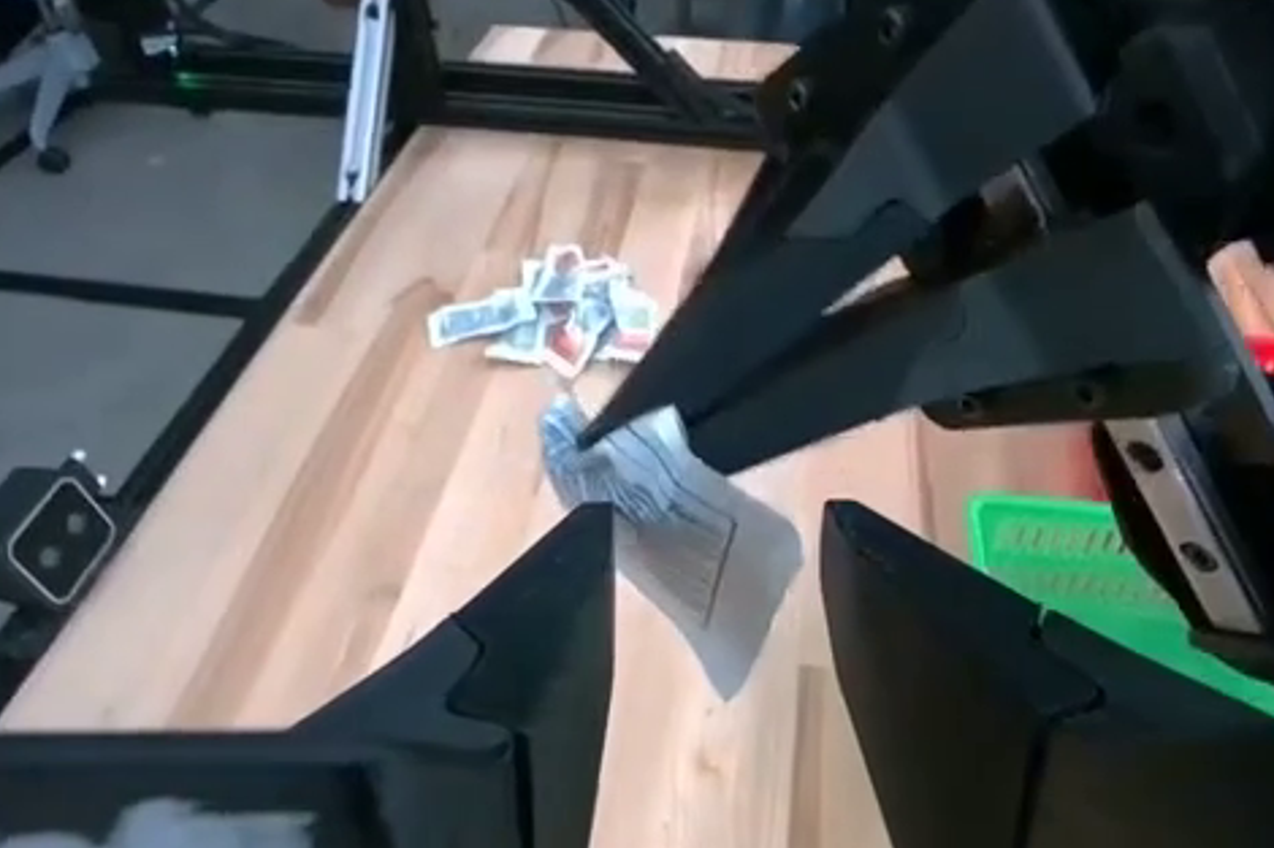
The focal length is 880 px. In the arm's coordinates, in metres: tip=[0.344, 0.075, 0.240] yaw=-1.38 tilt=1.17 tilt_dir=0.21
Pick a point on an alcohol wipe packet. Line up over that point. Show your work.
Alcohol wipe packet: at (673, 518)
Spot straight below the gripper: (741, 548)
Error right in the image ≈ -0.009 m
Error up in the image ≈ 0.003 m
Image right, in the arm's axes = (cos(yaw), sin(yaw)) = (cos(-1.38), sin(-1.38)) = (0.190, -0.982)
Image up, in the arm's axes = (-sin(yaw), cos(yaw)) = (0.982, 0.190)
Move = error right × image right + error up × image up = -0.009 × (0.190, -0.982) + 0.003 × (0.982, 0.190) = (0.001, 0.009) m
New position = tip + move = (0.344, 0.075) + (0.001, 0.009) = (0.345, 0.084) m
Length of the move = √(0.001² + 0.009²) = 0.009 m
Lined up to begin with (within 0.02 m)? 0.009 < 0.02, so yes
